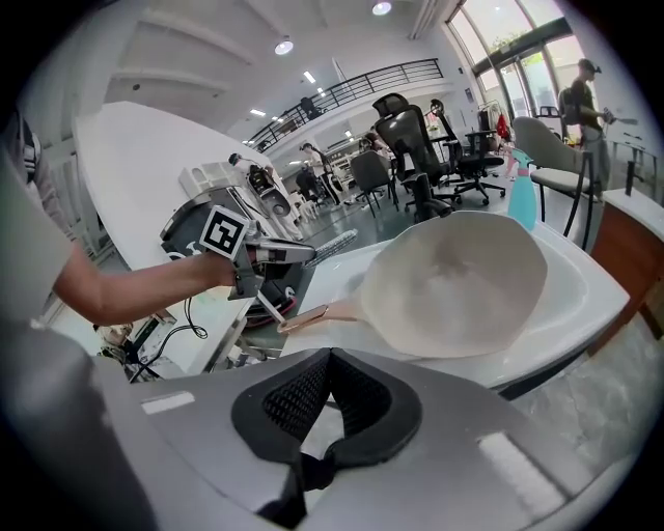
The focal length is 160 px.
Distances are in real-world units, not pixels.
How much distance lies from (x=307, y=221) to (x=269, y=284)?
3.046 m

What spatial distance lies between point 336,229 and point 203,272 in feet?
7.539

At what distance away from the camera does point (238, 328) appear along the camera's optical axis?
0.640 metres

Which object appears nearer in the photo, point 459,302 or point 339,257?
point 459,302

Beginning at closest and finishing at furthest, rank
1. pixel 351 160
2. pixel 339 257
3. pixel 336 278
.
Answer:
pixel 336 278
pixel 339 257
pixel 351 160

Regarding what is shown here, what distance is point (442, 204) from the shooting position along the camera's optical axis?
251mm

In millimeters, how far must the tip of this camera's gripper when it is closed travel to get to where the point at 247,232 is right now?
212

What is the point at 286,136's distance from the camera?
440.4 centimetres

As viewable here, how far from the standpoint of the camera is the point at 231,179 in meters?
2.263

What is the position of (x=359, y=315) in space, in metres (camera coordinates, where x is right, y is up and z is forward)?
(0.046, -0.080, 0.262)

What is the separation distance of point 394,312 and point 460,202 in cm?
193.1

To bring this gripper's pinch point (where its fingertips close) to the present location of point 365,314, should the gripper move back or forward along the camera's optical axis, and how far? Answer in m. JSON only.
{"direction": "forward", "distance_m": 0.150}

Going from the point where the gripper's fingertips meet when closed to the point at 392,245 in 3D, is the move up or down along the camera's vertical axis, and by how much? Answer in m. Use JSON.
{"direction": "up", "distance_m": 0.112}

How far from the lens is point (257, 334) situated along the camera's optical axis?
1.227 m

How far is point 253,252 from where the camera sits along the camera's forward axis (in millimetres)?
245

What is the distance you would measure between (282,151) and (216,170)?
3.860 m

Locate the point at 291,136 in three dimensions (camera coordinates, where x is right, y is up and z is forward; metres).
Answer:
(-1.459, 4.639, 4.400)

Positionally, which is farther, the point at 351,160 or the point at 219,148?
the point at 219,148

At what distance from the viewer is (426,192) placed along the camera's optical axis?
30.3cm

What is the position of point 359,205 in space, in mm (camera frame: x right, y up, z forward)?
(518, 1248, 2925)

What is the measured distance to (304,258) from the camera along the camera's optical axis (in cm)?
29.1

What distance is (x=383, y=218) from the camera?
1971 mm

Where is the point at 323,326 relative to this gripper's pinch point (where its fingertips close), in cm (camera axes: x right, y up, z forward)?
(-1.4, -6.6, 21.2)

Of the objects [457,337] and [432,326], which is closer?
[457,337]

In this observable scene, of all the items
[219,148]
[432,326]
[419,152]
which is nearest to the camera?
[432,326]

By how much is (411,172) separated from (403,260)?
1.381m

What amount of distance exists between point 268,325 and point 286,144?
19.882 ft
